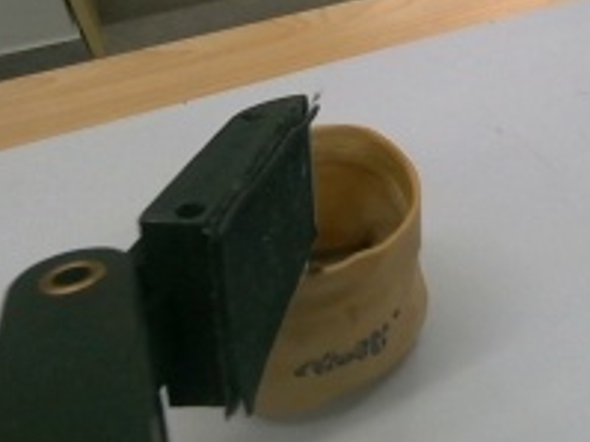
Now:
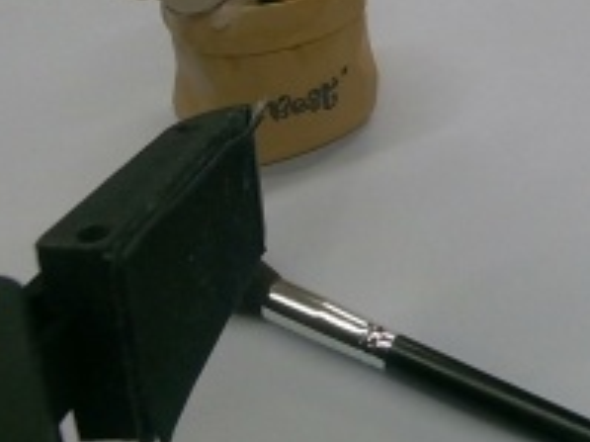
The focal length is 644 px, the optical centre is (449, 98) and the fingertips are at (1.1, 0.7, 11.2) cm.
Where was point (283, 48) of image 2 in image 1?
[334, 312]
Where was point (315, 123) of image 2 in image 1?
[360, 368]
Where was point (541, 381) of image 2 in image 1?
out of view
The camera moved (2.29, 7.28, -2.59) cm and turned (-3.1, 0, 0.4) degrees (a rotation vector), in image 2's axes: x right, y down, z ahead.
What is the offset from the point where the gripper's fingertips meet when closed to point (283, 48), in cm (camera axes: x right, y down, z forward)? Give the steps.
Match in image 1: (334, 312)
Lens distortion: small
Corrected for the turn = (334, 312) rotated by (3.1, 0, -0.4) degrees = (337, 275)
Disparity in y = 275 - 48 = 227 px
Pixels from centre = 275 - 98 = 177 px
Depth = (focal length * move down - pixels from centre * move ahead) / disparity = (644 * 7.28 - 177 * (-2.59)) / 227 = (4688.32 - (-458.43)) / 227 = 5146.75 / 227 = 22.7 cm
Right of the camera = (x - centre x) * depth / focal length = (283 - 449) * 22.7 / 644 = -5.9 cm
Down from the camera = (y - centre y) * depth / focal length = (48 - 98) * 22.7 / 644 = -1.8 cm
From the fingertips = (right, down, depth) - fingertips = (-5.9, -1.8, 22.7) - (1.1, 0.7, 11.2) = (-7.0, -2.5, 11.5) cm
Would closing now pinch that exact spot? no
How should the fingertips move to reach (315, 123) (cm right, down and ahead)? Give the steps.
Match in image 1: (360, 368)
Lens distortion: small
Corrected for the turn = (360, 368) rotated by (3.1, 0, -0.4) degrees = (364, 328)
Disparity in y = 328 - 123 = 205 px
Pixels from centre = 328 - 98 = 230 px
Depth = (focal length * move down - pixels from centre * move ahead) / disparity = (644 * 7.28 - 230 * (-2.59)) / 205 = (4688.32 - (-595.7)) / 205 = 5284.02 / 205 = 25.8 cm
Right of the camera = (x - centre x) * depth / focal length = (315 - 449) * 25.8 / 644 = -5.4 cm
Down from the camera = (y - centre y) * depth / focal length = (123 - 98) * 25.8 / 644 = 1.0 cm
From the fingertips = (right, down, depth) - fingertips = (-5.4, 1.0, 25.8) - (1.1, 0.7, 11.2) = (-6.5, 0.3, 14.6) cm
Would closing now pinch that exact spot? no
